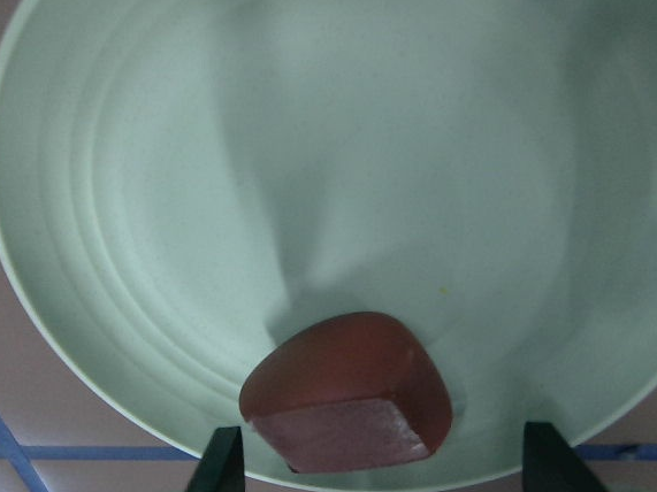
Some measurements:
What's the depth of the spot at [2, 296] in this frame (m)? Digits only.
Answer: 0.198
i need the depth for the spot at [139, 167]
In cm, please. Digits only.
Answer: 15.4
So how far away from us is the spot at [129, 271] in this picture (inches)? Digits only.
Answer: 6.8
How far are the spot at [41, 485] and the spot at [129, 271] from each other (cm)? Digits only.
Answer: 16.2
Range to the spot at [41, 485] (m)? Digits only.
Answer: 0.262
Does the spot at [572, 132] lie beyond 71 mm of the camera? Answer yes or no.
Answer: Yes.
